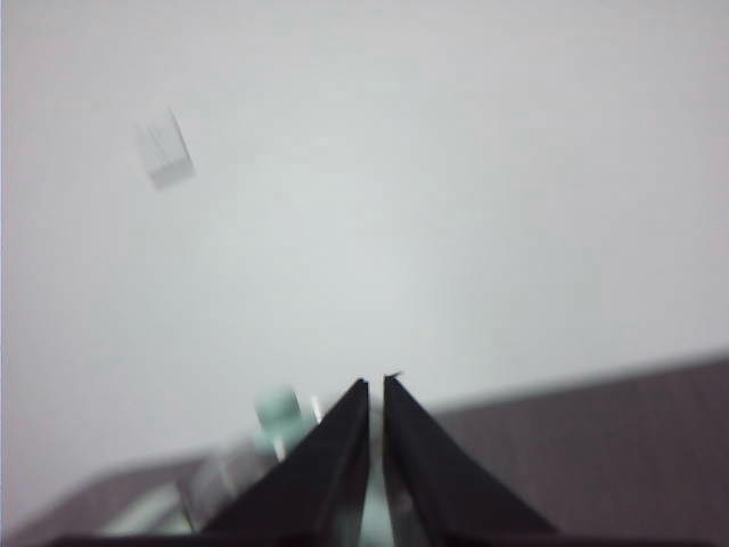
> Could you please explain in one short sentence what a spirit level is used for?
A spirit level is used to check whether a surface is perfectly horizontal or vertical.
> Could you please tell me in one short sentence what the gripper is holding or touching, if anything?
The image is too blurry to be sure whether the dark gripper fingers are holding or touching anything.
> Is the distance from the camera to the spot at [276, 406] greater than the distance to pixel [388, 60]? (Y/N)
N
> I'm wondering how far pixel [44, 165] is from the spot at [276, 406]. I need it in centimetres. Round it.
The estimated distance from pixel [44, 165] to the spot at [276, 406] is 79 cm.
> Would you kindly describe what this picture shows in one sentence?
It is a blurry view of dark gripper fingers in front of some pale green and greyish objects on a dark brownish surface, with a plain pale wall behind that has a small white box-like fixture on it.
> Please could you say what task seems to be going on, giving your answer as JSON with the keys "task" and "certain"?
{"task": "unclear; the gripper may be working near some pale green and greyish objects", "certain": false}
